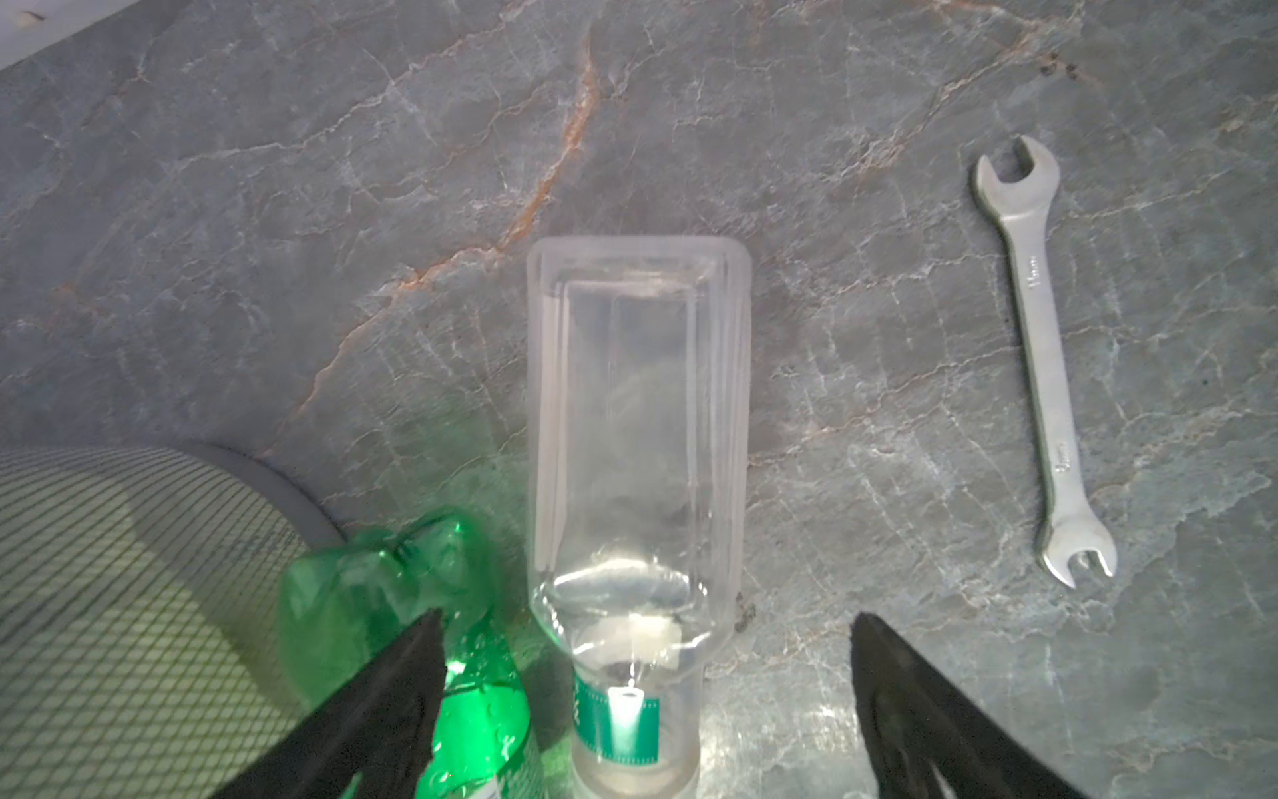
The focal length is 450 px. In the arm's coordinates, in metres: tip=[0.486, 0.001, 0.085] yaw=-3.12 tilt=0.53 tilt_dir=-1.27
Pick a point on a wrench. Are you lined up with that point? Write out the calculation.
Wrench: at (1037, 347)
Spot straight below the gripper: (672, 538)
Offset right in the image: about 0.120 m
Offset up in the image: about 0.063 m
Image right, in the arm's axes = (cos(yaw), sin(yaw)) = (cos(-3.12), sin(-3.12)) = (-1.000, -0.022)
Image up, in the arm's axes = (-sin(yaw), cos(yaw)) = (0.022, -1.000)
Move = offset right * image right + offset up * image up = 0.120 * (-1.000, -0.022) + 0.063 * (0.022, -1.000) = (-0.119, -0.066) m
Goal = tip + move = (0.486, 0.001) + (-0.119, -0.066) = (0.367, -0.065) m
Length of the move = sqrt((-0.119)^2 + (-0.066)^2) = 0.136 m
Lined up (within 0.02 m)? 0.136 >= 0.02, so no
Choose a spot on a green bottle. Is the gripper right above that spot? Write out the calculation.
Green bottle: at (415, 588)
Spot straight below the gripper: (672, 538)
Offset right in the image: about -0.072 m
Offset up in the image: about -0.004 m
Image right, in the arm's axes = (cos(yaw), sin(yaw)) = (cos(-3.12), sin(-3.12)) = (-1.000, -0.022)
Image up, in the arm's axes = (-sin(yaw), cos(yaw)) = (0.022, -1.000)
Move = offset right * image right + offset up * image up = -0.072 * (-1.000, -0.022) + (-0.004) * (0.022, -1.000) = (0.072, 0.006) m
Goal = tip + move = (0.486, 0.001) + (0.072, 0.006) = (0.558, 0.007) m
Length of the move = sqrt(0.072^2 + 0.006^2) = 0.072 m
Lined up (within 0.02 m)? 0.072 >= 0.02, so no
